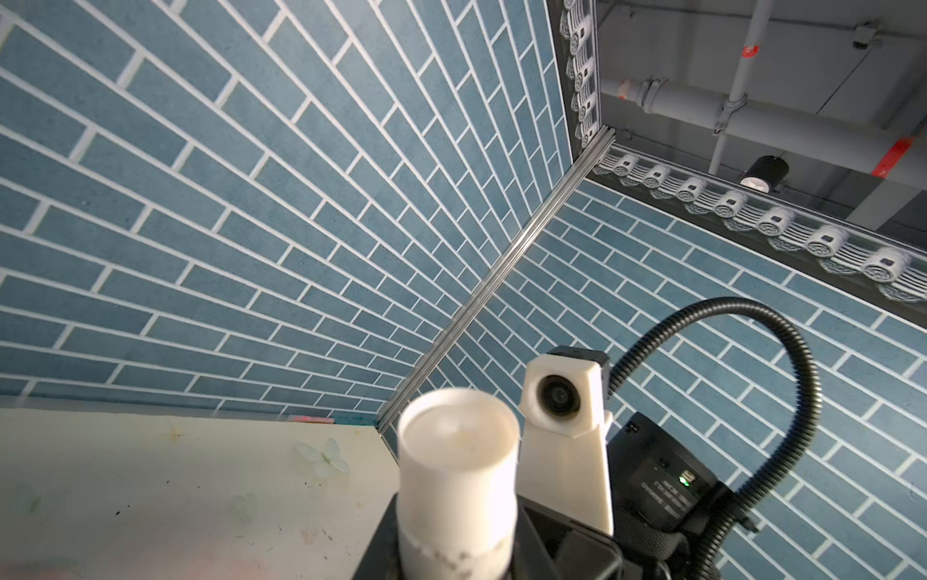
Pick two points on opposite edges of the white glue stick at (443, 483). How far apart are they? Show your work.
Physical size ≈ 2.2 cm
Endpoints: (400, 483), (514, 484)
Apparent size = √((514 − 400)² + (484 − 483)²) = 114 px
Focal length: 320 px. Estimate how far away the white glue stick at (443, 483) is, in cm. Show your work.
Distance from the camera = focal length × physical size / apparent size = 320 × 2.2 / 114 = 6.2 cm
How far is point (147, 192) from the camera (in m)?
0.36
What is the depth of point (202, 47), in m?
0.32
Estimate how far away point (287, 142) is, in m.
0.41
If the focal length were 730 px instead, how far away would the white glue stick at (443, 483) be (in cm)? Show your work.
Distance from the camera = focal length × physical size / apparent size = 730 × 2.2 / 114 = 14.1 cm
